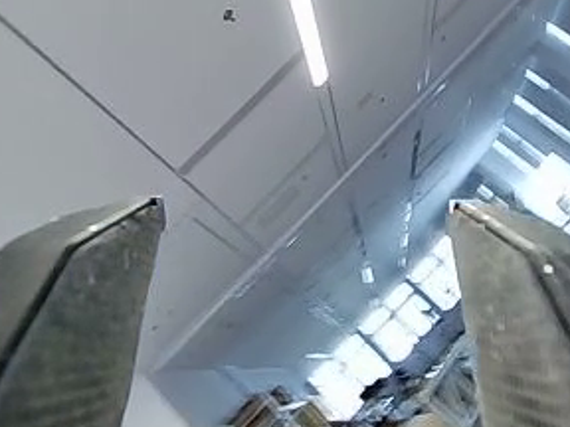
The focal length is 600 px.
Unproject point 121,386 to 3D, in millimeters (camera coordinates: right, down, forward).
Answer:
(-24, 25, 90)

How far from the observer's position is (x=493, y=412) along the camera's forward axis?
0.082 metres

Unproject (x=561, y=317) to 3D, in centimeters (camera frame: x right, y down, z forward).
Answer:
(3.0, 1.1, 6.4)

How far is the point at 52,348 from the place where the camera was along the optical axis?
68 mm

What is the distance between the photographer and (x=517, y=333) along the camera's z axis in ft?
0.240

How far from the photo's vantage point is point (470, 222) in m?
0.090

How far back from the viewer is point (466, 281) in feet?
0.303

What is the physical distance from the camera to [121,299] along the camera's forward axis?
0.088 metres

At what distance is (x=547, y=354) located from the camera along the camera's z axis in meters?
0.065

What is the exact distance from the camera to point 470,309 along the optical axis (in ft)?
0.299

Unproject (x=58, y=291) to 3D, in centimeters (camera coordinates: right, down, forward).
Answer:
(-2.5, 0.9, 6.9)

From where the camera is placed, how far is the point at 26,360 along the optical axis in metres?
0.063
